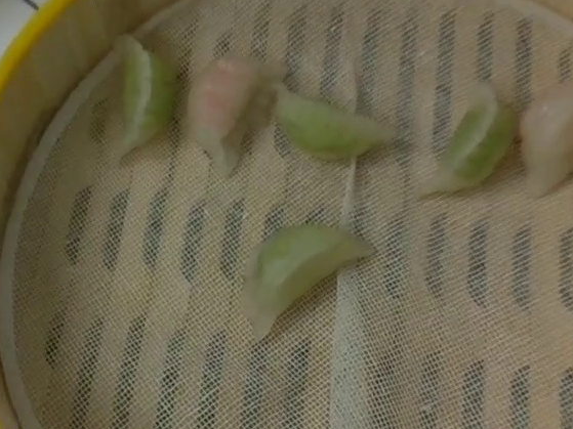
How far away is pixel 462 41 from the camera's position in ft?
1.154

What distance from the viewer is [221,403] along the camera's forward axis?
0.944ft

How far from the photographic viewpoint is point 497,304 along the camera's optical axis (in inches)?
12.36

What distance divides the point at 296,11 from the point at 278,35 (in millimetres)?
13

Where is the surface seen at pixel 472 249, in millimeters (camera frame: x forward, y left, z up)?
(322, -63, -12)

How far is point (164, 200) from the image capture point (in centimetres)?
31.8

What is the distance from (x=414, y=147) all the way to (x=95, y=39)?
12.0cm

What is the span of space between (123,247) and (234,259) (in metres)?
0.038

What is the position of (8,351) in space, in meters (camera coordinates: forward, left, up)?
(0.275, 0.084, -0.042)

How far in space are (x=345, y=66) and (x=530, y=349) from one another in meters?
0.119

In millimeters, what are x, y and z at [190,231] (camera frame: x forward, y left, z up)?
(315, 33, -6)

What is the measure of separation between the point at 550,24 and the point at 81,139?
0.575 ft

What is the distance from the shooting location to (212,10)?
1.131 ft

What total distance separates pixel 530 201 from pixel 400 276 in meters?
0.055

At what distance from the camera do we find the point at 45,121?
315 mm

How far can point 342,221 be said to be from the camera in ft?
1.060

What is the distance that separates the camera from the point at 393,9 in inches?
14.01

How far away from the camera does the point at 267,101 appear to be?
1.094 ft
